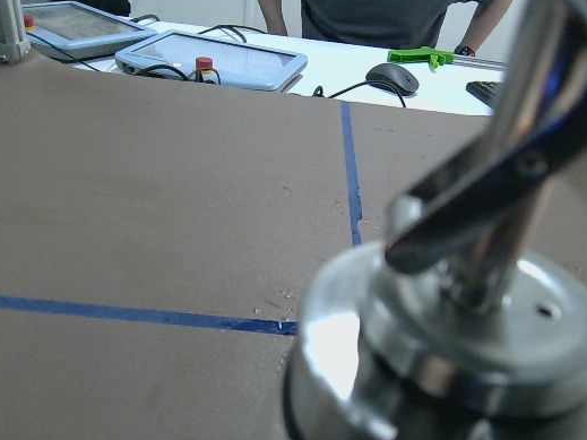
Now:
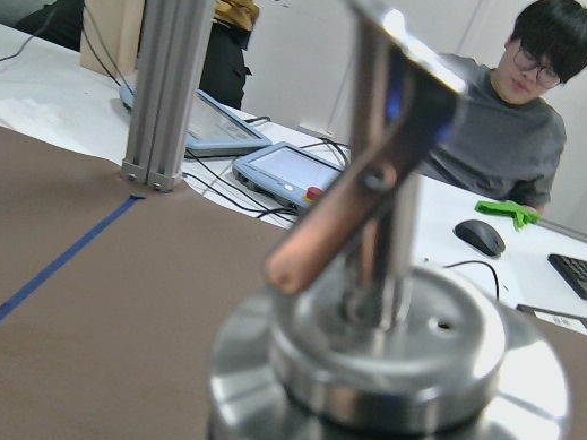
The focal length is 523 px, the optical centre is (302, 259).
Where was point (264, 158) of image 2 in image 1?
[149, 46]
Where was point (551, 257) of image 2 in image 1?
[469, 85]
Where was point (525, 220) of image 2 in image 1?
[440, 60]
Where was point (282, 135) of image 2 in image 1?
[170, 26]
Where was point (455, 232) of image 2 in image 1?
[366, 80]
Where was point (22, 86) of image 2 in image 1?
out of view
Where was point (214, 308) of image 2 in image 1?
[72, 146]
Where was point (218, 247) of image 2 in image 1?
[79, 100]
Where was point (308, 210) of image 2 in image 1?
moved
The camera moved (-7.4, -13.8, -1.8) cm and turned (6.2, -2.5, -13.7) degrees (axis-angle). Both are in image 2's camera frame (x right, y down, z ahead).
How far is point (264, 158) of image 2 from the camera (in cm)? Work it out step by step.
In image 1: (149, 46)
Lens distortion: small
Corrected for the turn = (149, 46) rotated by (-6.2, 2.5, 13.7) degrees = (224, 85)
Parallax in y = 85 - 158 = -73 px
Pixels from centre = 85 - 259 = -174 px
Depth = (focal length * move down - pixels from centre * move ahead) / parallax = (523 * (-13.8) - (-174) * (-1.8)) / (-73) = (-7217.4 - 313.2) / (-73) = -7530.6 / (-73) = 103.2 cm
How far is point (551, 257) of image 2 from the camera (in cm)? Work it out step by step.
In image 1: (469, 85)
Lens distortion: small
Corrected for the turn = (469, 85) rotated by (-6.2, 2.5, 13.7) degrees = (519, 189)
Parallax in y = 189 - 257 = -68 px
Pixels from centre = 189 - 259 = -70 px
Depth = (focal length * move down - pixels from centre * move ahead) / parallax = (523 * (-13.8) - (-70) * (-1.8)) / (-68) = (-7217.4 - 126) / (-68) = -7343.4 / (-68) = 108.0 cm
